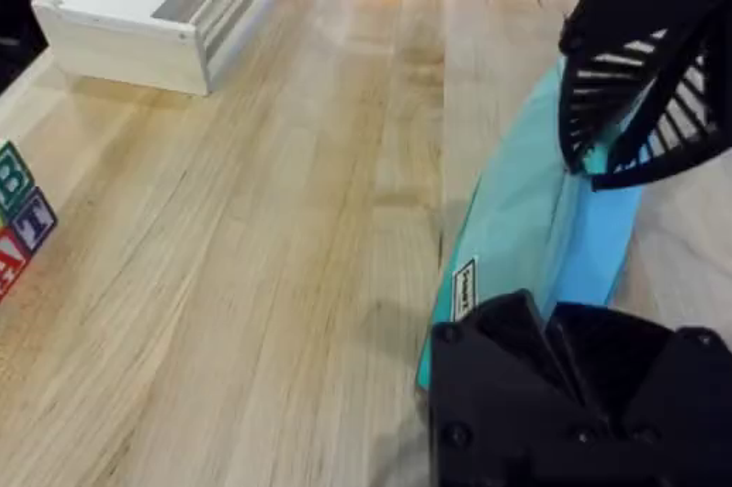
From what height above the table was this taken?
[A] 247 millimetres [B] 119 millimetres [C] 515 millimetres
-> A
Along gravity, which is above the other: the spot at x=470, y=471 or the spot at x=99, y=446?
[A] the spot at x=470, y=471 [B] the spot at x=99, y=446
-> A
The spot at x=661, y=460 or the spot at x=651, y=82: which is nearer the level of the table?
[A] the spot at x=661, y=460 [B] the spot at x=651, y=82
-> B
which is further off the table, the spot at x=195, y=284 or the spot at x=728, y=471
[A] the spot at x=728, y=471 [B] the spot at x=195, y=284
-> A
